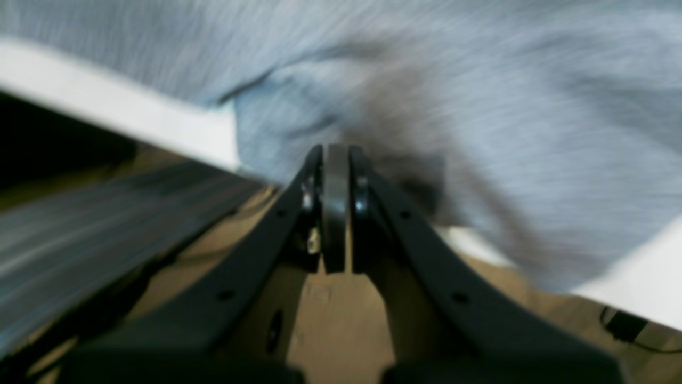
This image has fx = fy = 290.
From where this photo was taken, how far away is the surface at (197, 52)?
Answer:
That's 159 mm.
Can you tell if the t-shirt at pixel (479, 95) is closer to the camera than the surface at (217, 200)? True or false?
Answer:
true
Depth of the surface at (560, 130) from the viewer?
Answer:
I'd estimate 129 mm.
